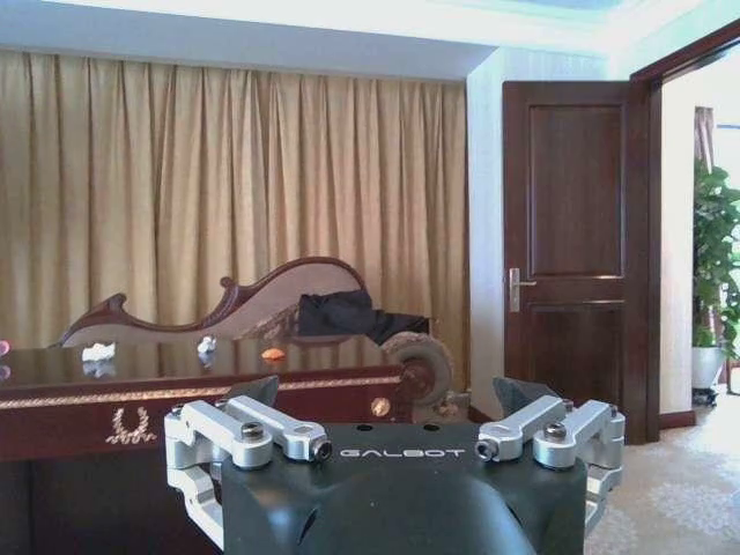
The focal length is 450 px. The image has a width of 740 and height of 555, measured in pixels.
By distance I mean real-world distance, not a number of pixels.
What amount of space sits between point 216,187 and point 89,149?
79.5 cm

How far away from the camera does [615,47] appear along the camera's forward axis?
2.663 metres

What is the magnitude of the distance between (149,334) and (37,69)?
1.829 metres

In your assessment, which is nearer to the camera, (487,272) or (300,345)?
(300,345)

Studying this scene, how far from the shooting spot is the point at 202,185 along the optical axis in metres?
2.985

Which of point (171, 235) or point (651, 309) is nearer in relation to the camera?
point (651, 309)

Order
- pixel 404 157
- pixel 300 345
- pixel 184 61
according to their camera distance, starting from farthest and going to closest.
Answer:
pixel 404 157 → pixel 184 61 → pixel 300 345

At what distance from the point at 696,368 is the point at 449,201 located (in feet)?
6.525

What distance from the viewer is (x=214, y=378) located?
96.7 cm

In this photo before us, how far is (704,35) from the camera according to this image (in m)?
2.120

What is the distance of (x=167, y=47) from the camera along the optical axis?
8.566ft

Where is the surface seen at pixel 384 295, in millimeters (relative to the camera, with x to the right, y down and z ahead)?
(141, 108, 3277)

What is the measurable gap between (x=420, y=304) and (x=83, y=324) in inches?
82.89

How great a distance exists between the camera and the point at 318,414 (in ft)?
3.338

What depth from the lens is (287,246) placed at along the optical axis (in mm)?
3121

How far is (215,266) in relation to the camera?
3.007 meters

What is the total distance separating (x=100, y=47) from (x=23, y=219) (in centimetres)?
113.0

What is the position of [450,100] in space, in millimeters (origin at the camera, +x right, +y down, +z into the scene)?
(635, -1344, 3358)

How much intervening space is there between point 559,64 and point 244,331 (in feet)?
7.733

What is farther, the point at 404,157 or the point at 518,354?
the point at 404,157

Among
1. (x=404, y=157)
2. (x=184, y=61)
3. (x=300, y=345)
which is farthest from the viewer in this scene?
(x=404, y=157)

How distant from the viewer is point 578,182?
8.008ft

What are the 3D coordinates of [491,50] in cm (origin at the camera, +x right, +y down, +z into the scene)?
(72.8, -132.0, 257.7)
